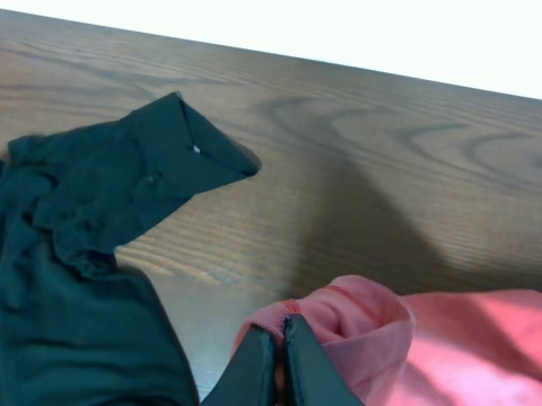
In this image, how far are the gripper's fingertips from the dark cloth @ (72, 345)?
0.428 m.
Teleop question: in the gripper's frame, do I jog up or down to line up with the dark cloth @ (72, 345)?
Down.
